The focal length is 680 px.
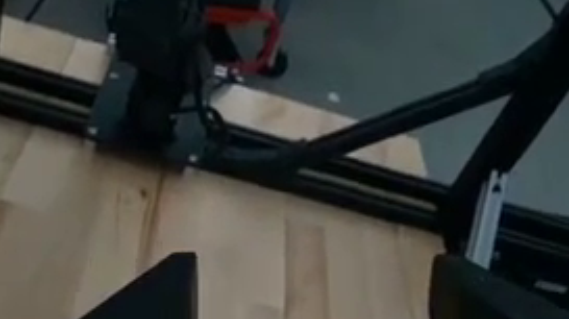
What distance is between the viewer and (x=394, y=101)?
2946 millimetres

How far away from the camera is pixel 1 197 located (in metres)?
0.615

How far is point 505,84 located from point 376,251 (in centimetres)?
22.2

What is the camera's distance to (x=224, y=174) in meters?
0.752

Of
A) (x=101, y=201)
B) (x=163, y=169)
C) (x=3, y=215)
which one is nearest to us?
(x=3, y=215)

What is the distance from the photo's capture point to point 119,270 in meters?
0.601

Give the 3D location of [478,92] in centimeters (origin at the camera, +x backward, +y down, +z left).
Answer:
(-68.4, -6.7, -19.3)

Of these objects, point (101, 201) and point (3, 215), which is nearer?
point (3, 215)

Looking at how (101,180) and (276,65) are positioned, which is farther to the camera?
(276,65)

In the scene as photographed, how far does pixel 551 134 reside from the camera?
3.265 metres

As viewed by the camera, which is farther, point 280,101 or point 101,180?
point 280,101

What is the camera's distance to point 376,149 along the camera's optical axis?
2.943 feet

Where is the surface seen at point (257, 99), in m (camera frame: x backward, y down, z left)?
(-0.888, -0.079, 0.036)

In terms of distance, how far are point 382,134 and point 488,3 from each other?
3916 mm

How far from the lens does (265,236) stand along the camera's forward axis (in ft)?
2.299

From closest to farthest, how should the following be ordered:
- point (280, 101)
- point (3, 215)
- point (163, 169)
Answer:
point (3, 215)
point (163, 169)
point (280, 101)

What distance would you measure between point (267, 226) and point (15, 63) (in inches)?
13.15

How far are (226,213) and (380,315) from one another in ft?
0.618

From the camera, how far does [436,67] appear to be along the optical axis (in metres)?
3.338

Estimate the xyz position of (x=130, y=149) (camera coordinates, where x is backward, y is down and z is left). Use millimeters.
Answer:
(-713, -11, 164)

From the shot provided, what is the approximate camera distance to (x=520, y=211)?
0.866 m

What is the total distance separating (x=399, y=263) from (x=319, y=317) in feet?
0.462

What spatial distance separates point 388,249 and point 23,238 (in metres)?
0.386
